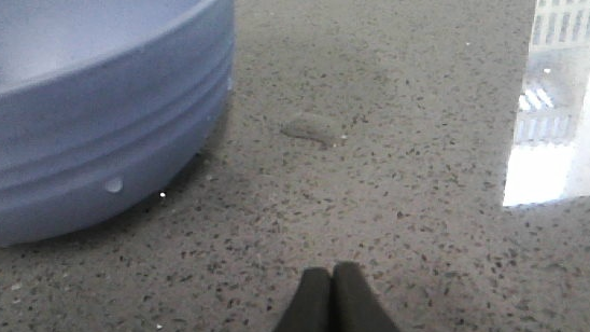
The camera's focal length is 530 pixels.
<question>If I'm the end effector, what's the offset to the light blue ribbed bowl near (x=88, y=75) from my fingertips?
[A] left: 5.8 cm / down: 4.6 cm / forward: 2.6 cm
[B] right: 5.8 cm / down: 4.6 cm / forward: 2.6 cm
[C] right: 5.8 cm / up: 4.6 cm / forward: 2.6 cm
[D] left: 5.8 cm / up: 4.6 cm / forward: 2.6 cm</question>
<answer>D</answer>
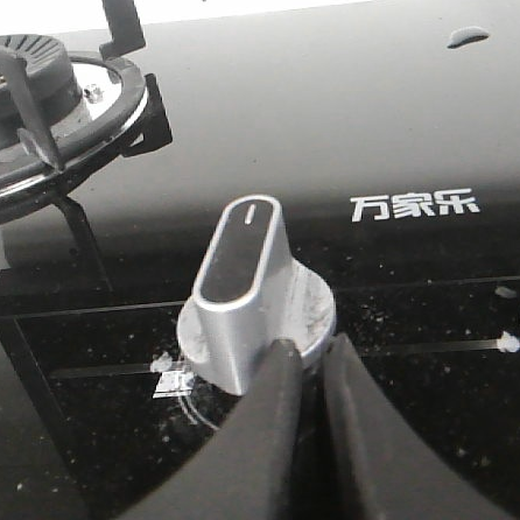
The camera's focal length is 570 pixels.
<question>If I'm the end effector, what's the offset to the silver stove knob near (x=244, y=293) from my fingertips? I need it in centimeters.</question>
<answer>left: 1.4 cm / up: 1.1 cm / forward: 1.6 cm</answer>
